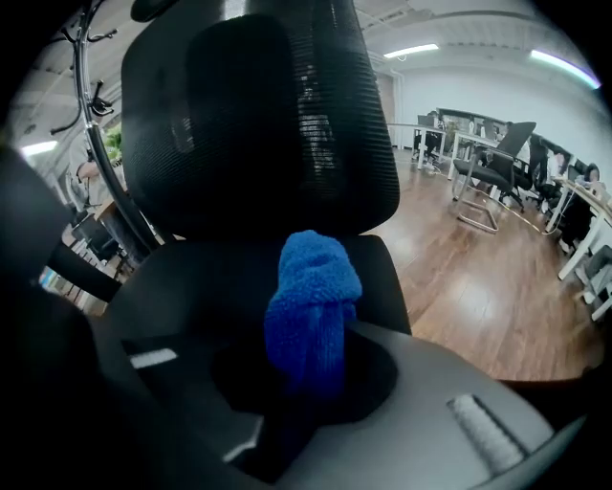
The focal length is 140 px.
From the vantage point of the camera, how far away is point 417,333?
0.480 meters

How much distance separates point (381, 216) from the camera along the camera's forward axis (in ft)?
0.559

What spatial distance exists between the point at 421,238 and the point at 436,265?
0.833 ft

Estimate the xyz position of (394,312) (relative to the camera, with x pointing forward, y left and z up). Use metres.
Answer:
(0.111, -0.077, -0.062)

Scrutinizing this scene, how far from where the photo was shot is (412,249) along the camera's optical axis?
83.7 centimetres

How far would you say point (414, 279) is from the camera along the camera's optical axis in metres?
0.678

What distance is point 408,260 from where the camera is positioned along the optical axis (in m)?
0.777

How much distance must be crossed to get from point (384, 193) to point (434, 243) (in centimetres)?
107.4

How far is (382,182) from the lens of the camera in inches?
5.18

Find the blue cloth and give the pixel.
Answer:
(313, 287)

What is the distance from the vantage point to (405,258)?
31.21 inches

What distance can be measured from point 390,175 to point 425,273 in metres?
0.853

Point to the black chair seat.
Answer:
(219,274)

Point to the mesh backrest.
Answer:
[258, 115]

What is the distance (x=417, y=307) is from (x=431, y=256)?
40.7 cm

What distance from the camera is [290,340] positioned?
0.233 ft

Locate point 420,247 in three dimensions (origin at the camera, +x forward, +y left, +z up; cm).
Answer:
(83.9, -75.9, -3.1)
